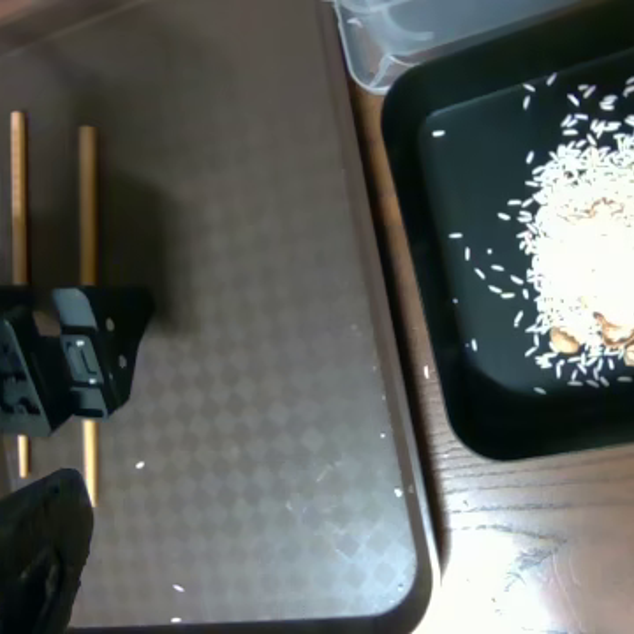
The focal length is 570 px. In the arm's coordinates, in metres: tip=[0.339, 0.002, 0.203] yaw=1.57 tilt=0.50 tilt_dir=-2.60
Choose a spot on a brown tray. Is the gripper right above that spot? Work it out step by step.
Brown tray: pixel (266, 516)
Spot straight below the gripper: (476, 379)
Error right in the picture ≈ -0.120 m
Error up in the picture ≈ -0.086 m
Picture right, in the arm's axes = (cos(yaw), sin(yaw)) = (cos(1.57), sin(1.57)) = (0.001, 1.000)
Picture up, in the arm's axes = (-sin(yaw), cos(yaw)) = (-1.000, 0.001)
Move = error right × picture right + error up × picture up = -0.120 × (0.001, 1.000) + (-0.086) × (-1.000, 0.001) = (0.086, -0.120) m
Target = tip + move = (0.339, 0.002) + (0.086, -0.120) = (0.425, -0.118) m
Distance to move = √(0.086² + (-0.120)²) = 0.148 m
Lined up (within 0.02 m)? 0.148 ≥ 0.02, so no
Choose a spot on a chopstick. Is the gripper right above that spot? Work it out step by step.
Chopstick: pixel (90, 208)
Spot straight below the gripper: (476, 379)
Error right in the picture ≈ -0.240 m
Error up in the picture ≈ 0.098 m
Picture right, in the arm's axes = (cos(yaw), sin(yaw)) = (cos(1.57), sin(1.57)) = (0.001, 1.000)
Picture up, in the arm's axes = (-sin(yaw), cos(yaw)) = (-1.000, 0.001)
Move = error right × picture right + error up × picture up = -0.240 × (0.001, 1.000) + 0.098 × (-1.000, 0.001) = (-0.098, -0.240) m
Target = tip + move = (0.339, 0.002) + (-0.098, -0.240) = (0.241, -0.238) m
Distance to move = √((-0.098)² + (-0.240)²) = 0.259 m
Lined up (within 0.02 m)? 0.259 ≥ 0.02, so no
